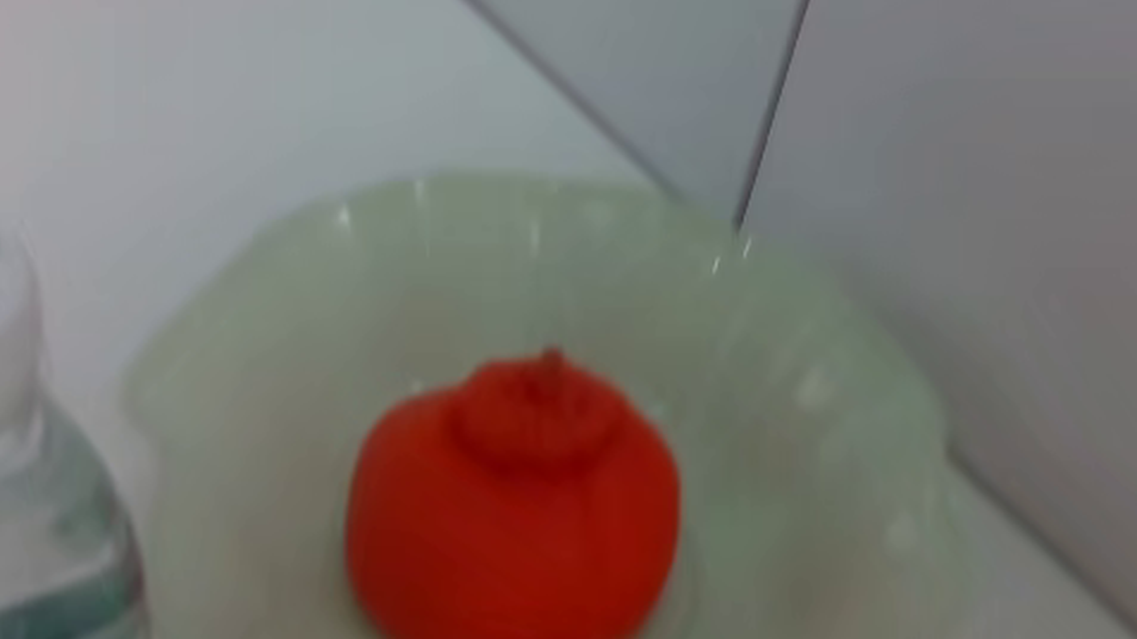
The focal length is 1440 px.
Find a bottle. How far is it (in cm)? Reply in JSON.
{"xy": [20, 582], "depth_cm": 21.8}
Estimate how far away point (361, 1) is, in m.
0.619
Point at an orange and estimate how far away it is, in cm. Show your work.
Position in the image: (511, 513)
Edges: (349, 512), (678, 512)
Size in the image = 678 − 349 = 329 px
Real size ≈ 8.4 cm
Distance = focal length × real size / size in the image = 1440 × 8.4 / 329 = 36.8 cm
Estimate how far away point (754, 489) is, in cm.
43.3
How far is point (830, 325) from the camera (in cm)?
44.0
